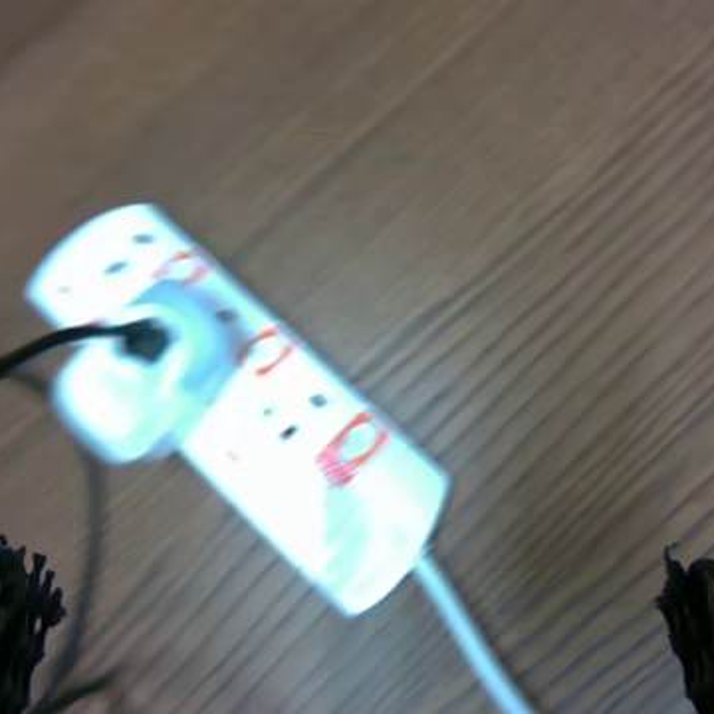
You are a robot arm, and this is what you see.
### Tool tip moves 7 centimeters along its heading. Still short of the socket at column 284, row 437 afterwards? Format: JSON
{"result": true}

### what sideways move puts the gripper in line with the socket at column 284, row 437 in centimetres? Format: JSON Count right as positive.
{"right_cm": -3.5}

